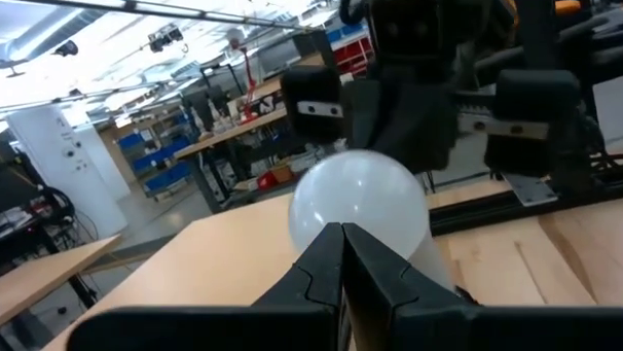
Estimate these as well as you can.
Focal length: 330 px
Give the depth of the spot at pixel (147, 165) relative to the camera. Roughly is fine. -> 5.64 meters
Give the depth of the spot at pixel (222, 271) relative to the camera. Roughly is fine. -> 0.80 meters
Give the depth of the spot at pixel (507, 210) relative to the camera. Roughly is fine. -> 0.56 meters
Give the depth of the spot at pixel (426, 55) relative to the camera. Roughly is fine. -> 0.21 meters
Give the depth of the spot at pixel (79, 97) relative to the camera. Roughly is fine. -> 4.79 meters
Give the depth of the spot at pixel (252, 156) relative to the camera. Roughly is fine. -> 3.05 meters
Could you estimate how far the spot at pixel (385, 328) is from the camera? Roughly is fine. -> 0.06 meters
